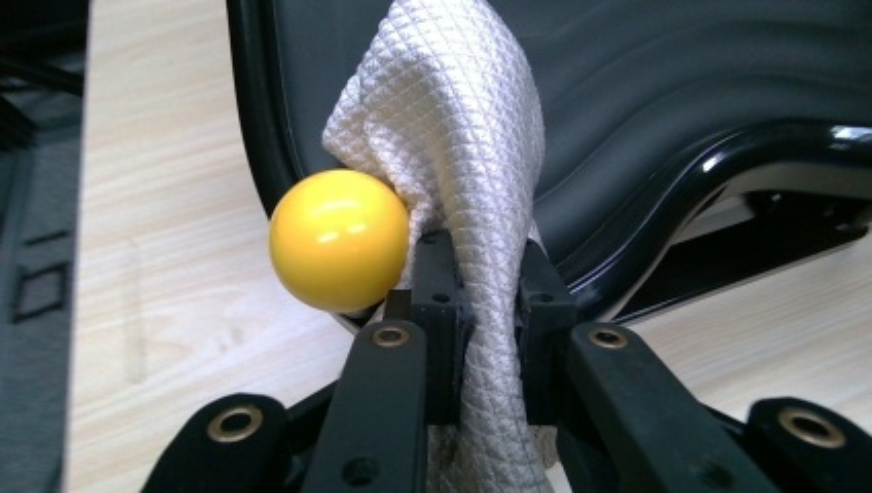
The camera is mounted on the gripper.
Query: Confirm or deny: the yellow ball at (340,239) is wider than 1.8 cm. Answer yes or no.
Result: Yes.
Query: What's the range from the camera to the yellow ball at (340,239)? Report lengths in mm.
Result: Somewhere near 103 mm.
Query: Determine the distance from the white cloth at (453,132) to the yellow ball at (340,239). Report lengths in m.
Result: Roughly 0.036 m.
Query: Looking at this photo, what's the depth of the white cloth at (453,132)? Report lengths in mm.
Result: 88 mm from the camera.
